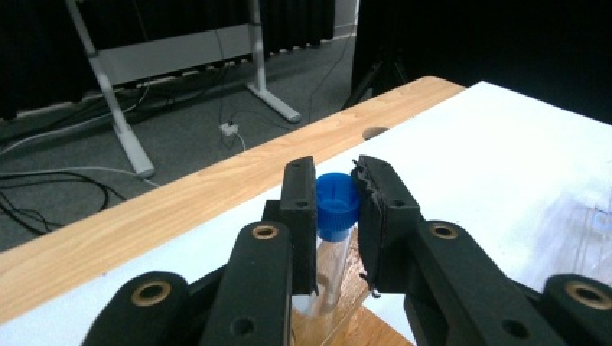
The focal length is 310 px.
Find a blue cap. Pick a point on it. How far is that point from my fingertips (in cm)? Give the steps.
Where the fingertips would meet: pixel (332, 194), depth ≈ 11.4 cm
Blue cap: pixel (337, 191), depth ≈ 9.3 cm
Forward = object depth - fingertip depth = 9.3 - 11.4 = -2.1 cm
Right of the fingertips ≈ 0.0 cm
Down from the fingertips ≈ -0.2 cm
Distance = sqrt(forward^2 + right^2 + down^2) = sqrt((-2.1)^2 + 0.0^2 + (-0.2)^2) = 2.1 cm
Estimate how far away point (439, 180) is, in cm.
33.7
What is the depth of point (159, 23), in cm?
159.8
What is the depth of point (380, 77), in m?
1.481
